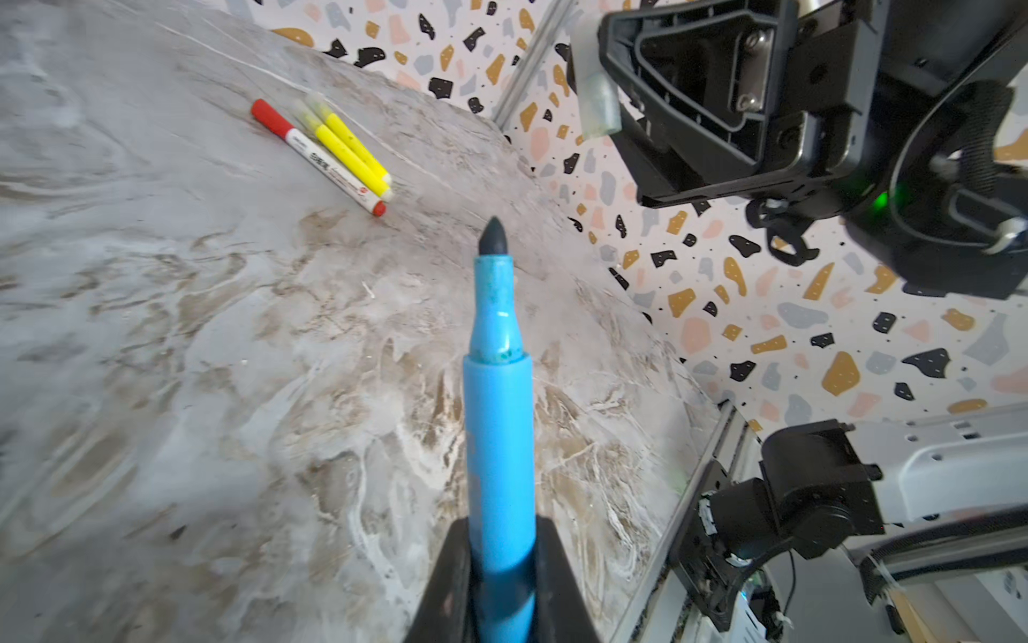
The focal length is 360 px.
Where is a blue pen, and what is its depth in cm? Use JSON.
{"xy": [498, 363], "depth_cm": 6.7}
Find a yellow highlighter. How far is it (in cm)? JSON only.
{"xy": [319, 130], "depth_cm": 37.9}
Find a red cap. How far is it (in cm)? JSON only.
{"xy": [262, 110], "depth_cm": 34.0}
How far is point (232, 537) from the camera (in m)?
0.172
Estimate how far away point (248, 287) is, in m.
0.247
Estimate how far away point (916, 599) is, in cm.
53.2
